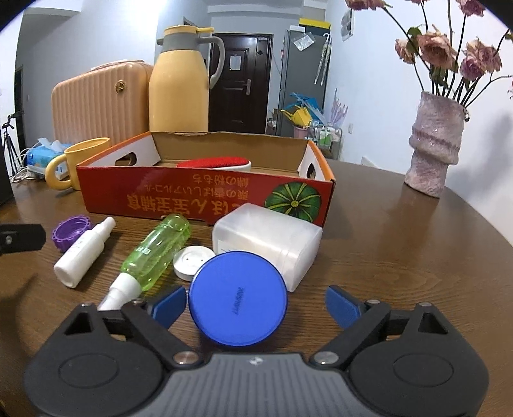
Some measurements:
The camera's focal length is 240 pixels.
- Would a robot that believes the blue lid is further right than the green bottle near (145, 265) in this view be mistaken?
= no
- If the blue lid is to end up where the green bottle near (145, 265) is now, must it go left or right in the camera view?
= left
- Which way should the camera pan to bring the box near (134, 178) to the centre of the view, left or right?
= left
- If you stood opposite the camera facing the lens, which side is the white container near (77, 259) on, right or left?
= right
